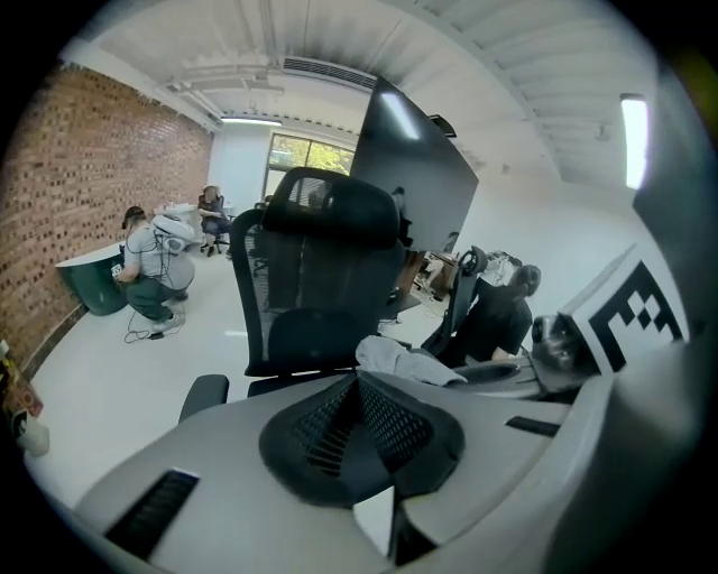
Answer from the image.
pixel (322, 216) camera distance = 387 mm
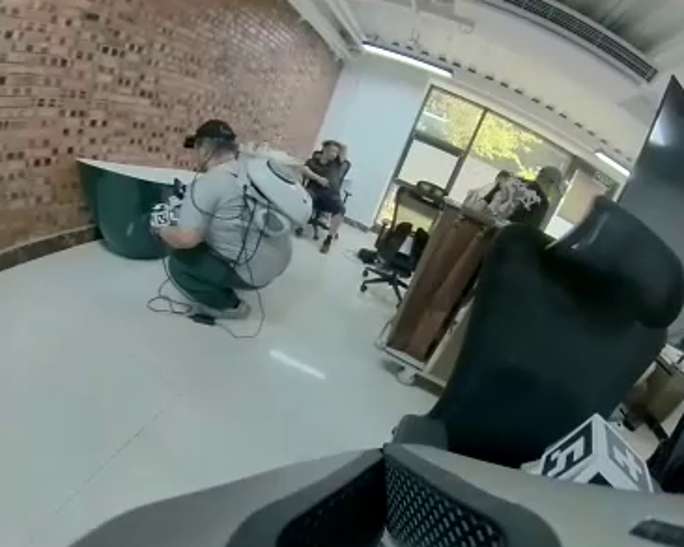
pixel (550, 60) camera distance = 2310 mm
